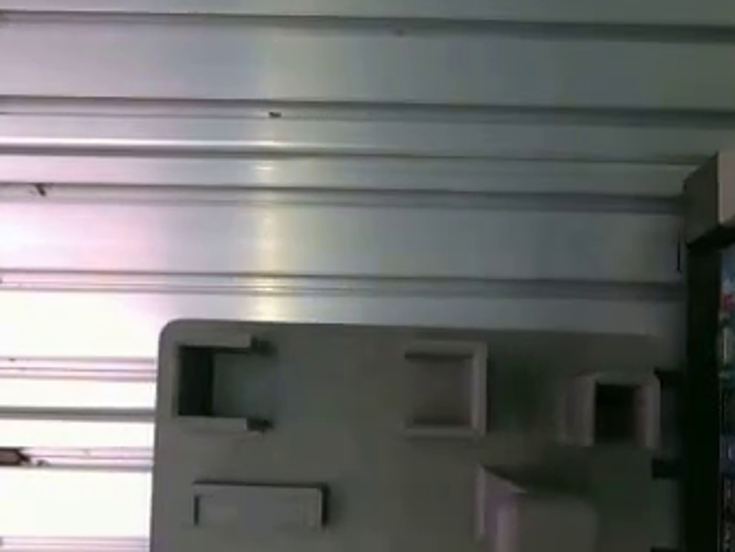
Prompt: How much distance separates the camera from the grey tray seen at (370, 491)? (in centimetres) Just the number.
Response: 37.1

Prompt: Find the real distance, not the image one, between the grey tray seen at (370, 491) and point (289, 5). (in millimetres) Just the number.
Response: 222

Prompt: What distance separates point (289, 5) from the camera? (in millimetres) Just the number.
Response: 412

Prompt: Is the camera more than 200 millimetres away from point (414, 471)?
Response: yes

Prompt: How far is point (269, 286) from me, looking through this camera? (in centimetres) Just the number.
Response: 39.3

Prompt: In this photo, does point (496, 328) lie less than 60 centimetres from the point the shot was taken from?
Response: yes

